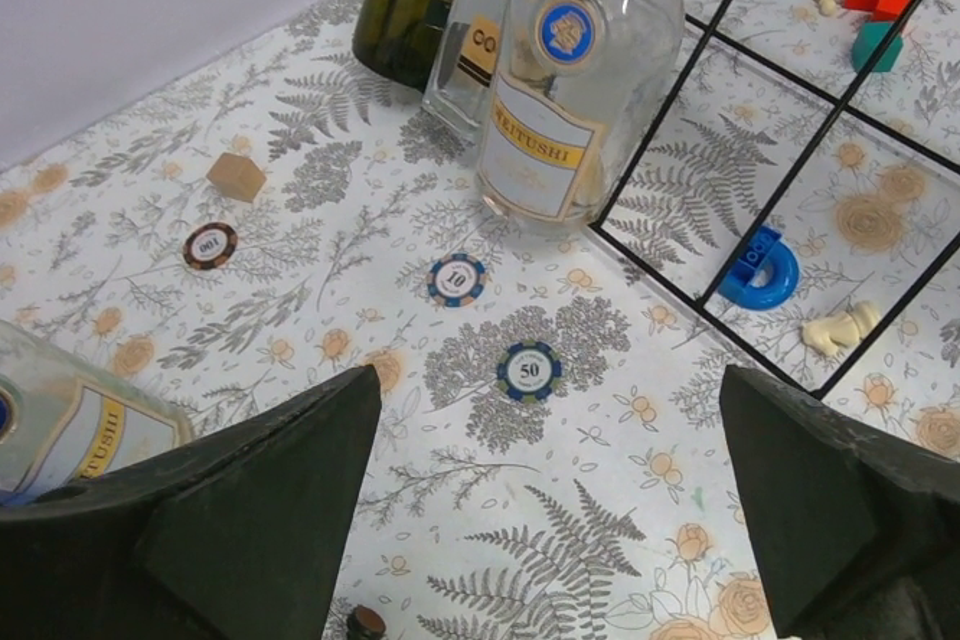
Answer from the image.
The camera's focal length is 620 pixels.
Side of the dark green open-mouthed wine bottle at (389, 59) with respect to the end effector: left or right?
left
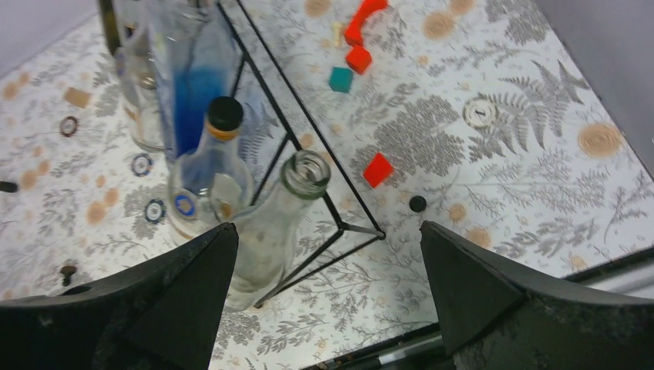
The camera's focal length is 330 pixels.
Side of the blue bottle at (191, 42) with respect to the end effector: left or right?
left
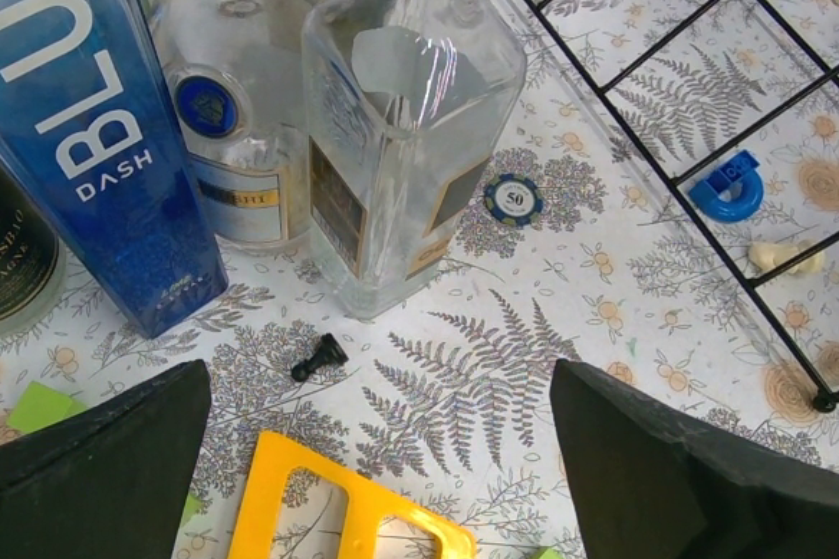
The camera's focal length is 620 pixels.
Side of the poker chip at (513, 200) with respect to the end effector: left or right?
right
